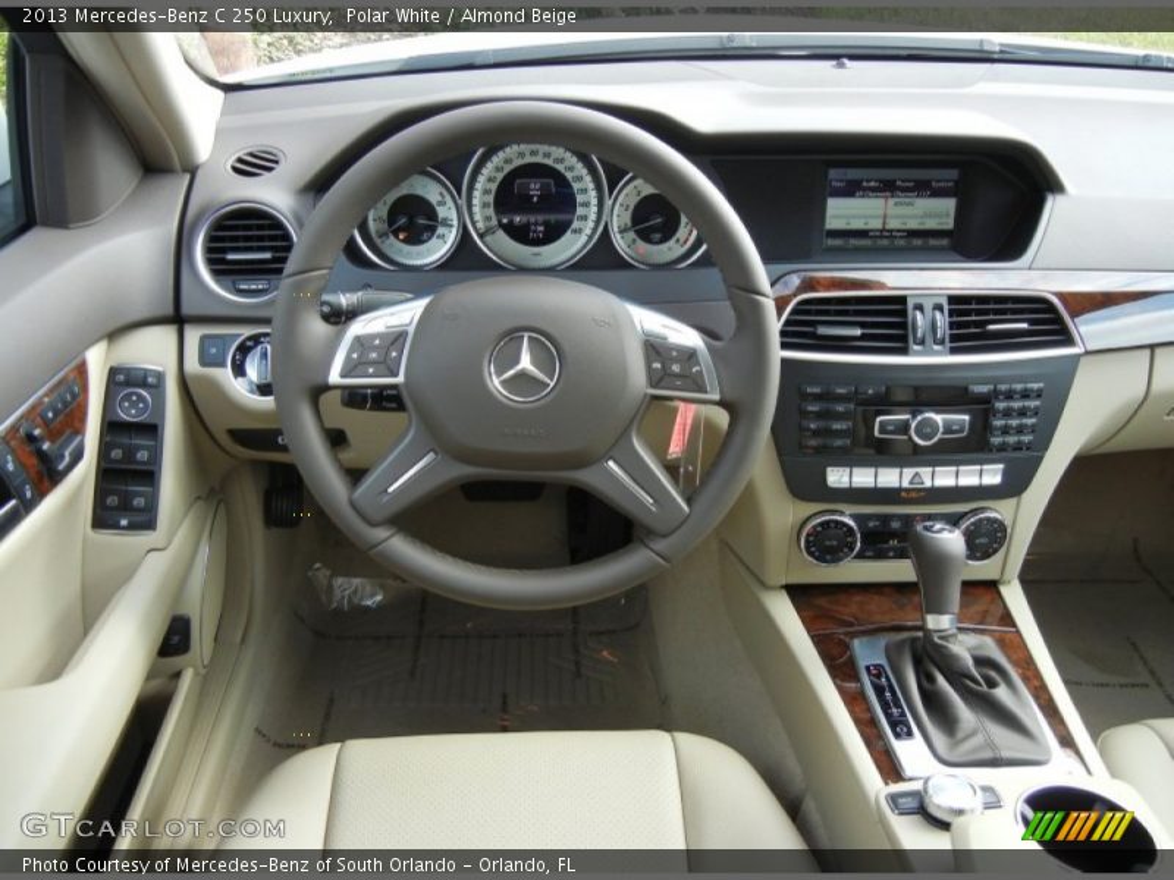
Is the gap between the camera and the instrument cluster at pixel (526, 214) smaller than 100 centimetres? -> no
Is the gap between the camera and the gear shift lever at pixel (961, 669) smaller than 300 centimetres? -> yes
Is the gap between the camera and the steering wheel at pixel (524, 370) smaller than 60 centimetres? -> no
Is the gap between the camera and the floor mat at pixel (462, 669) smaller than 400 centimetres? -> yes
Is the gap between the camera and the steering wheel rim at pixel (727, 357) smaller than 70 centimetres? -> no
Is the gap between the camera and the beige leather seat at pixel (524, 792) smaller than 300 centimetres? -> yes
